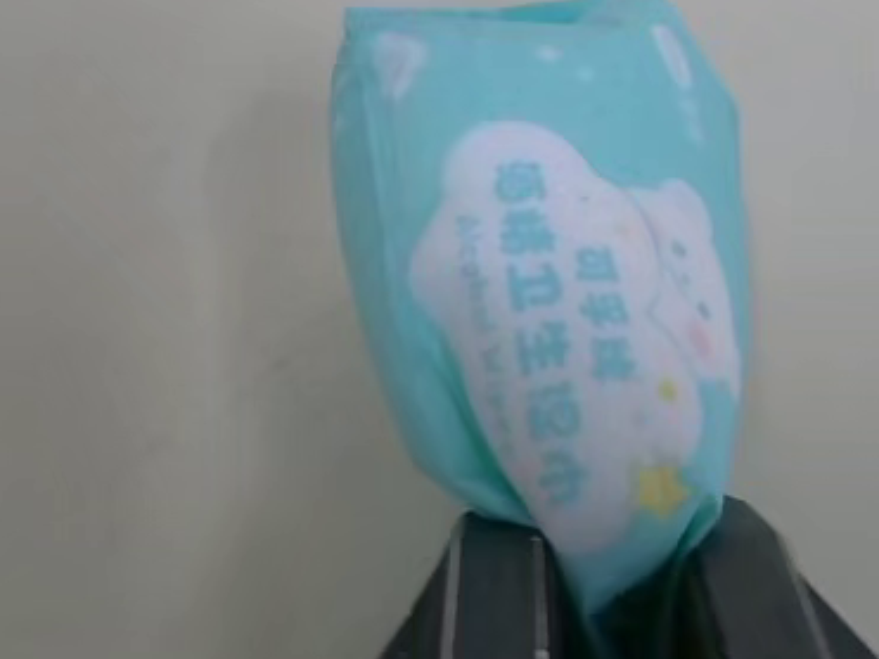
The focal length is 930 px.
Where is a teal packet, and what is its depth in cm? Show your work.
Pixel: (539, 155)
Edges: (405, 439), (741, 398)
Size in pixels = √((741 − 405)² + (439 − 398)²) = 338 px
Actual size ≈ 3.0 cm
Distance = focal length × actual size ÷ size in pixels = 930 × 3.0 ÷ 338 = 8.3 cm
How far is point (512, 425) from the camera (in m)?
0.076
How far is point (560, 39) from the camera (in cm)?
9.4
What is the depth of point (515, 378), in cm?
7.6
